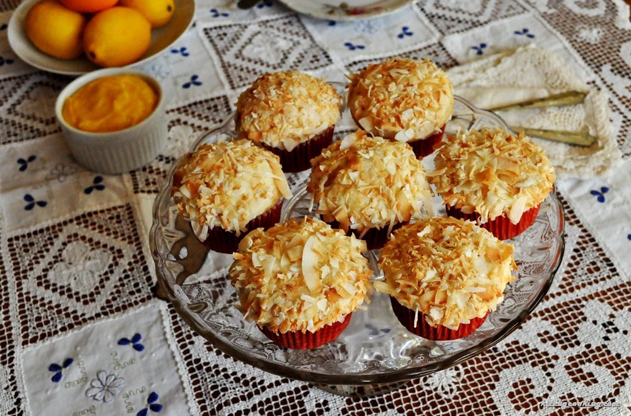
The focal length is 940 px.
From one end to the other, the glass cake stand at (370,326) is roughly 10 inches.
To grasp the cupcake at (444,276), the gripper must open about 3 inches.
Of the white ceramic ramekin at (119,141) and the cupcake at (444,276), the shallower in depth is the cupcake.
For the white ceramic ramekin at (119,141), the width is 3 inches.
